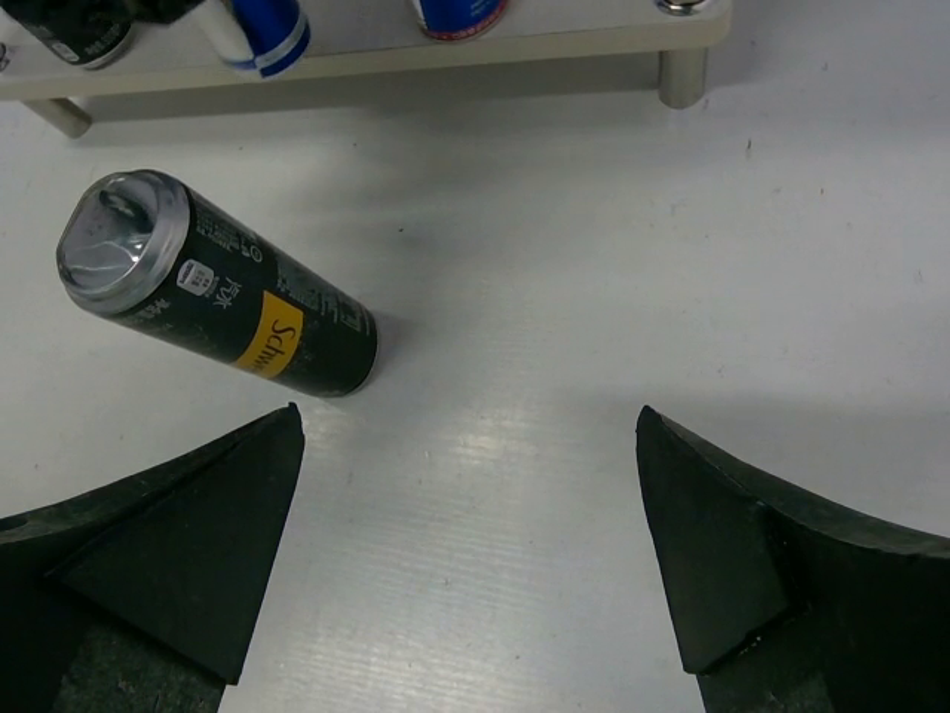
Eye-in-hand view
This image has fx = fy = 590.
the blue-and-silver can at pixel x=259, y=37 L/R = Left
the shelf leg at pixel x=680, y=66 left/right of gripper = Right
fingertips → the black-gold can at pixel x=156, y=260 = 12.1 centimeters
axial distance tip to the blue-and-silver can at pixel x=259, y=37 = 19.9 centimeters
